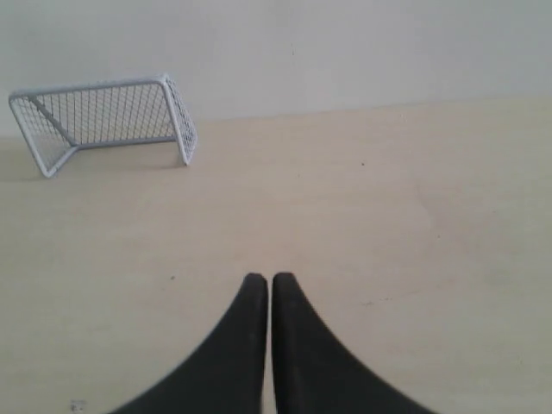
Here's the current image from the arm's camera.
**Question:** I wonder if pixel column 14, row 59 is further away from the camera than pixel column 183, row 275. Write 1 for yes and 0 for no.
**Answer:** 1

**Question:** How far is pixel column 238, row 90 from me, looking through this camera? Tell me briefly.
**Answer:** Pixel column 238, row 90 sits about 66.9 cm away.

**Question:** I'd like the distance from the camera to pixel column 44, row 121. Tell me briefly.
**Answer:** Pixel column 44, row 121 sits about 61.2 cm away.

**Question:** Say whether pixel column 225, row 307 is located less than 10 cm from the camera that shot this. Write 1 for yes and 0 for no.
**Answer:** 0

